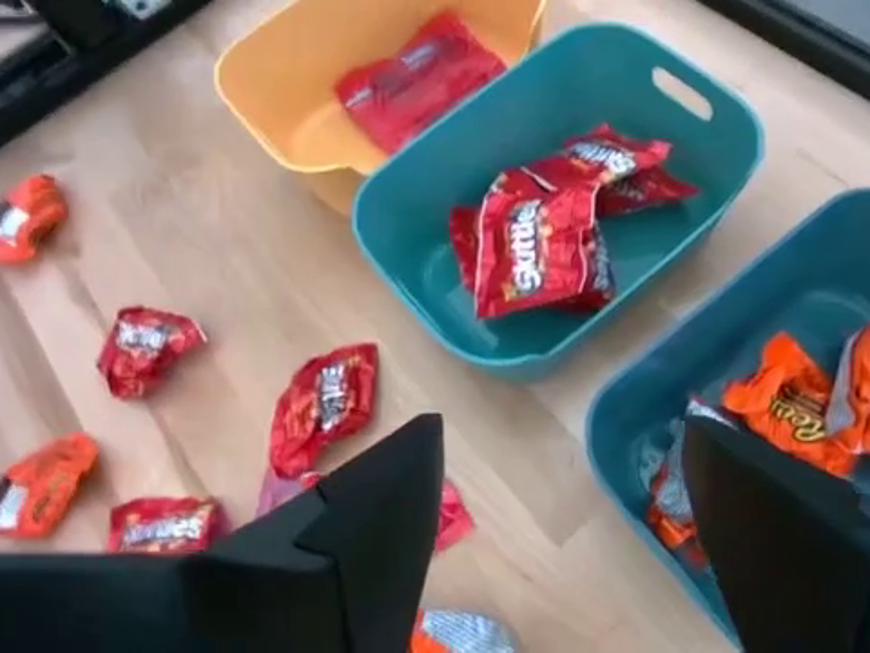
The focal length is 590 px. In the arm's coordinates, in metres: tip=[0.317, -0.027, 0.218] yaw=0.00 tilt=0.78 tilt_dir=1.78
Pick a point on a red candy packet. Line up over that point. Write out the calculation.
Red candy packet: pixel (323, 410)
Going straight down, the gripper lands at: (616, 524)
Gap right in the image ≈ -0.165 m
Gap up in the image ≈ 0.065 m
Image right, in the arm's axes = (cos(yaw), sin(yaw)) = (cos(0.00), sin(0.00)) = (1.000, 0.000)
Image up, in the arm's axes = (-sin(yaw), cos(yaw)) = (0.000, 1.000)
Move = gap right × image right + gap up × image up = -0.165 × (1.000, 0.000) + 0.065 × (0.000, 1.000) = (-0.165, 0.065) m
Target = tip + move = (0.317, -0.027) + (-0.165, 0.065) = (0.152, 0.038) m
Length of the move = √((-0.165)² + 0.065²) = 0.177 m
Already lined up (within 0.02 m)? 0.177 ≥ 0.02, so no
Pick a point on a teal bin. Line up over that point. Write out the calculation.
Teal bin: pixel (577, 87)
Going straight down, the gripper lands at: (616, 524)
Gap right in the image ≈ -0.004 m
Gap up in the image ≈ 0.262 m
Image right, in the arm's axes = (cos(yaw), sin(yaw)) = (cos(0.00), sin(0.00)) = (1.000, 0.000)
Image up, in the arm's axes = (-sin(yaw), cos(yaw)) = (0.000, 1.000)
Move = gap right × image right + gap up × image up = -0.004 × (1.000, 0.000) + 0.262 × (0.000, 1.000) = (-0.004, 0.262) m
Target = tip + move = (0.317, -0.027) + (-0.004, 0.262) = (0.313, 0.235) m
Length of the move = √((-0.004)² + 0.262²) = 0.262 m
Already lined up (within 0.02 m)? 0.262 ≥ 0.02, so no
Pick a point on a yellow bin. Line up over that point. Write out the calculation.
Yellow bin: pixel (323, 37)
Going straight down, the gripper lands at: (616, 524)
Gap right in the image ≈ -0.182 m
Gap up in the image ≈ 0.332 m
Image right, in the arm's axes = (cos(yaw), sin(yaw)) = (cos(0.00), sin(0.00)) = (1.000, 0.000)
Image up, in the arm's axes = (-sin(yaw), cos(yaw)) = (0.000, 1.000)
Move = gap right × image right + gap up × image up = -0.182 × (1.000, 0.000) + 0.332 × (0.000, 1.000) = (-0.182, 0.332) m
Target = tip + move = (0.317, -0.027) + (-0.182, 0.332) = (0.135, 0.305) m
Length of the move = √((-0.182)² + 0.332²) = 0.379 m
Already lined up (within 0.02 m)? 0.379 ≥ 0.02, so no
